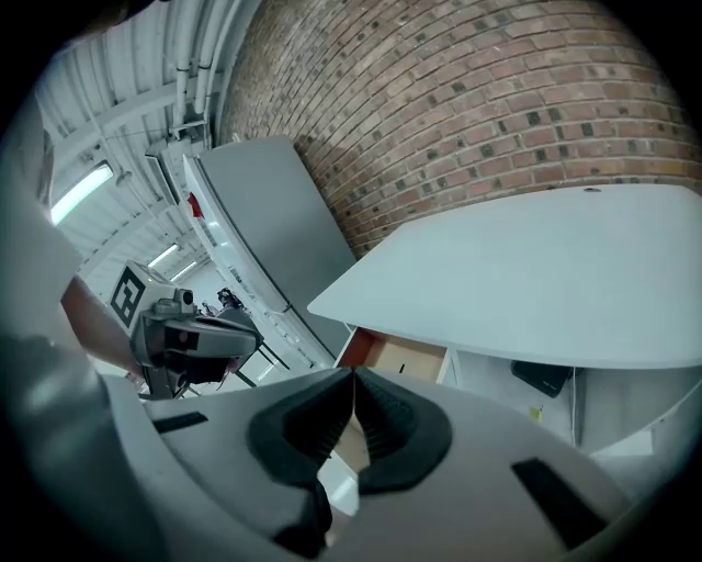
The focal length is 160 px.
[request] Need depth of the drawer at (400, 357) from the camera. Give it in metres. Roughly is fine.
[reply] Around 0.45 m.
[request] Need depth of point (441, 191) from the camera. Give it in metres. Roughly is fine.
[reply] Around 0.56 m.
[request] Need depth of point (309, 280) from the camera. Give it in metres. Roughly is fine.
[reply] Around 0.82 m.
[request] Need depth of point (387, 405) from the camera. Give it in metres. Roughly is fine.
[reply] Around 0.07 m.
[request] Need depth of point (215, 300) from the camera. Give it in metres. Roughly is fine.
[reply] Around 4.70 m.
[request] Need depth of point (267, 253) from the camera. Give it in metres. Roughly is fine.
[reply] Around 0.68 m.
